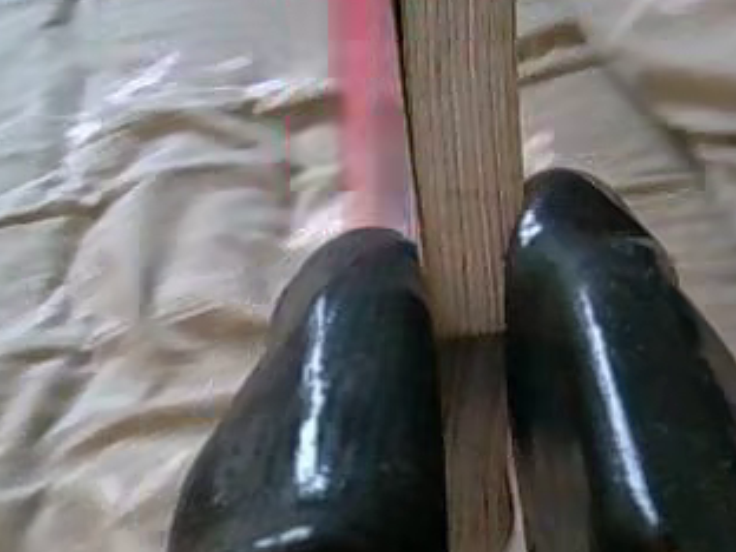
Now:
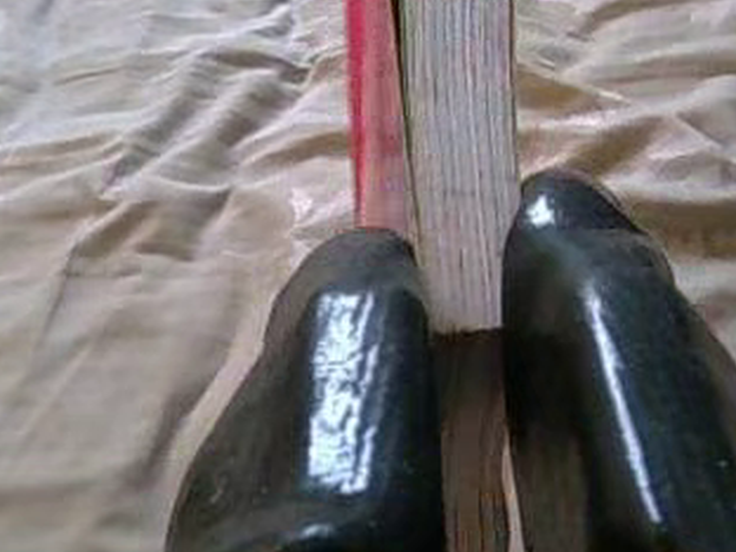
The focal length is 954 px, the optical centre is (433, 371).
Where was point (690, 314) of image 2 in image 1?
on the gripper
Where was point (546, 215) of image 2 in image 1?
on the gripper
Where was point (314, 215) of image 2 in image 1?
[126, 499]
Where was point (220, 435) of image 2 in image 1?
on the gripper
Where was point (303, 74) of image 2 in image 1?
[91, 358]
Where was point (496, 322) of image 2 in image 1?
moved
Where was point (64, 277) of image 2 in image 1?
out of view
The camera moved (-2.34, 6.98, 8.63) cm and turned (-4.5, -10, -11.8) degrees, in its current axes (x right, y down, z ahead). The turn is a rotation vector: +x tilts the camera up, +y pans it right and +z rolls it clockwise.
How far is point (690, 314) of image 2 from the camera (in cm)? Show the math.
Match in image 1: it moves with the camera, so can't triangulate
Depth by eye ≈ 7.3 cm
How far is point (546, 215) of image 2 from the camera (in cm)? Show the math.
Match in image 1: it moves with the camera, so can't triangulate
Depth by eye ≈ 8.2 cm
